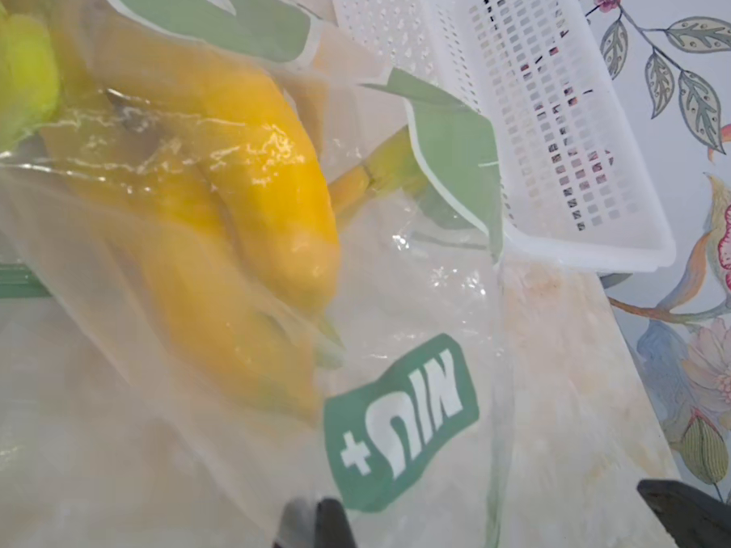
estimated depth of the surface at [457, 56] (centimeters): 53.1
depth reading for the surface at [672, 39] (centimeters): 60.0
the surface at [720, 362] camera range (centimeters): 61.9
